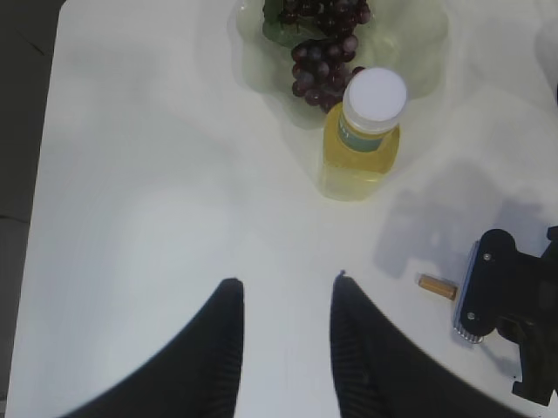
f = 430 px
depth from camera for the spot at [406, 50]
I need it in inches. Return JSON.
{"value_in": 19.0}

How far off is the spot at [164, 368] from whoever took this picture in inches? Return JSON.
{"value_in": 3.0}

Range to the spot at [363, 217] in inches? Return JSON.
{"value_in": 18.2}

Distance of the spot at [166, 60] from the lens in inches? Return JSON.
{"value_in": 20.3}

